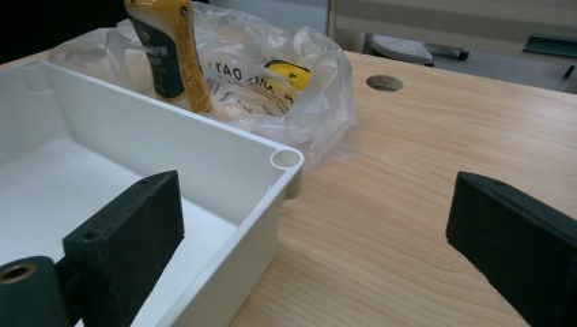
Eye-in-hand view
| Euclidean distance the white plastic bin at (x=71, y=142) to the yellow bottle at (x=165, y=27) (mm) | 158 |
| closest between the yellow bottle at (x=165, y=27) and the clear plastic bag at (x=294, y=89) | yellow bottle |
